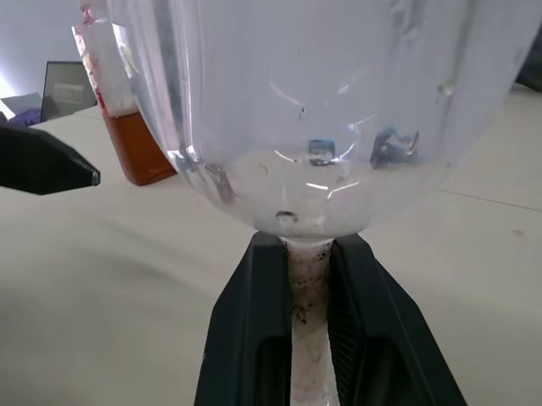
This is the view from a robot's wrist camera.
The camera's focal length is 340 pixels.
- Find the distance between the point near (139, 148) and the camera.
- 29.8 cm
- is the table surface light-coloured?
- Yes, it's pale.
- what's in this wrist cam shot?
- A close-up of a clear, rounded glass-like vessel with a stem above a pale tabletop, with dark gripper fingers and a clear container of reddish-brown contents nearby.
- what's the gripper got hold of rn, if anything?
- It's gripping the pale stem of a clear, glass-like vessel.
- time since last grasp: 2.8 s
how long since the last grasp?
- 2.8 s
